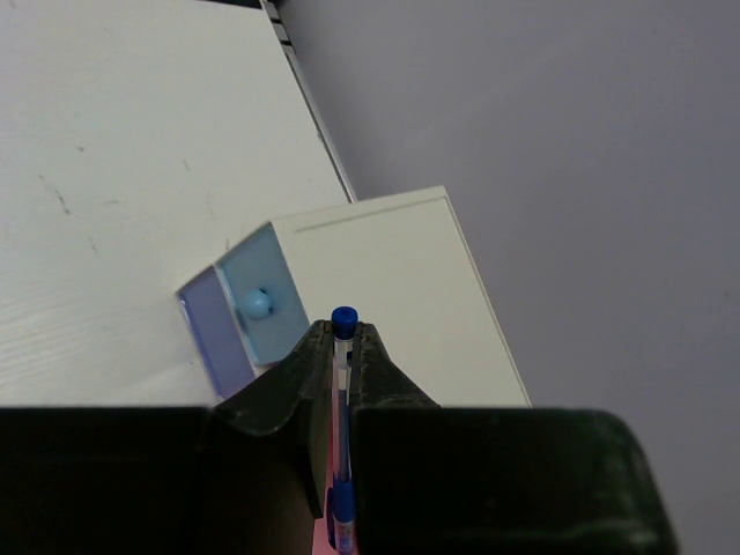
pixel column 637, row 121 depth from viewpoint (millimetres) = 369
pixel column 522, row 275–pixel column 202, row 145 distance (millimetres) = 341
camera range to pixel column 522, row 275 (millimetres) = 474
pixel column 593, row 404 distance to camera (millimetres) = 463
